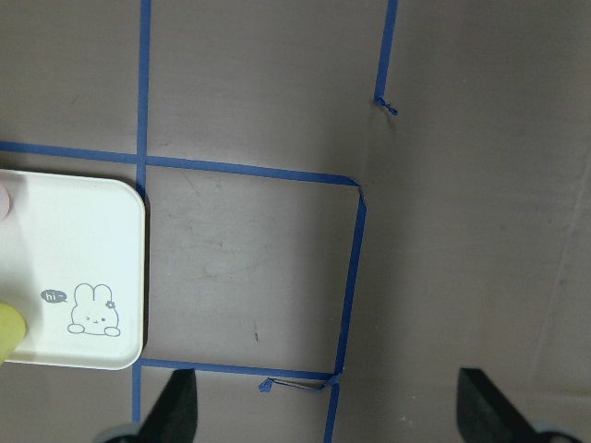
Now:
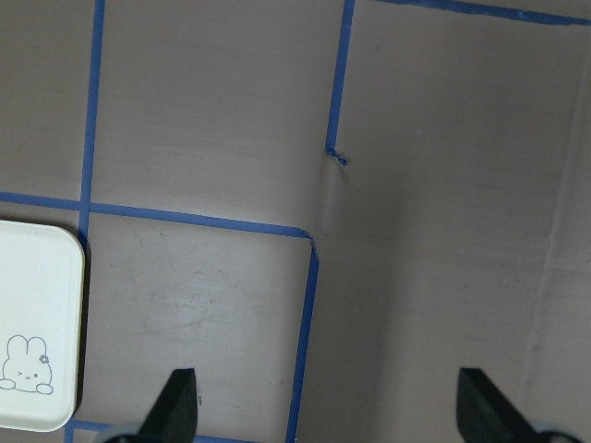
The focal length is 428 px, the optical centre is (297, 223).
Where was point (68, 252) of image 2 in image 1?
[128, 204]
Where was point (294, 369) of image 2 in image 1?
[342, 307]
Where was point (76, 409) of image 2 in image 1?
[143, 348]
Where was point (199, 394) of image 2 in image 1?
[255, 331]
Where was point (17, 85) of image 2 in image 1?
[68, 39]
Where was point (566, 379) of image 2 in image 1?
[588, 309]
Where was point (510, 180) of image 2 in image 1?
[548, 126]
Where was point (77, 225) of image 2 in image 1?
[134, 178]
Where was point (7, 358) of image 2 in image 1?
[75, 305]
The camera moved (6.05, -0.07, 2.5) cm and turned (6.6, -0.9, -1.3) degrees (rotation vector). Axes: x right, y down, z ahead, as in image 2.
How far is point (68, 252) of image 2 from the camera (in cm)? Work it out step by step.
Same point in image 1: (128, 204)
Lens distortion: small
With the camera's turn undone = (128, 204) rotated by (-6.6, 0.9, 1.3) degrees = (135, 250)
Disparity in x = 135 - 68 = 67 px
Pixels from centre = 135 - 297 = -162 px
Depth = (focal length * move right - pixels from centre * move ahead) / disparity = (428 * 6.05 - (-162) * 2.5) / 67 = (2589.4 - (-405)) / 67 = 2994.4 / 67 = 44.7 cm
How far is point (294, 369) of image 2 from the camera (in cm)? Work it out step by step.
Same point in image 1: (342, 307)
Lens distortion: small
With the camera's turn undone = (342, 307) rotated by (-6.6, 0.9, 1.3) degrees = (348, 361)
Disparity in x = 348 - 294 = 54 px
Pixels from centre = 348 - 297 = 51 px
Depth = (focal length * move right - pixels from centre * move ahead) / disparity = (428 * 6.05 - 51 * 2.5) / 54 = (2589.4 - 127.5) / 54 = 2461.9 / 54 = 45.6 cm
